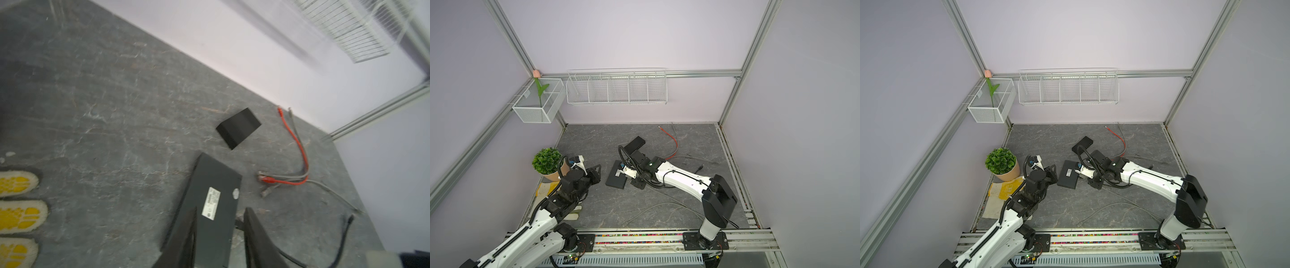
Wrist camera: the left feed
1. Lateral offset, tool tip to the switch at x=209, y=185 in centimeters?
1.2 cm left
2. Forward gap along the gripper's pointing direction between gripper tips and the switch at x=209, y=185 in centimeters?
~14.4 cm
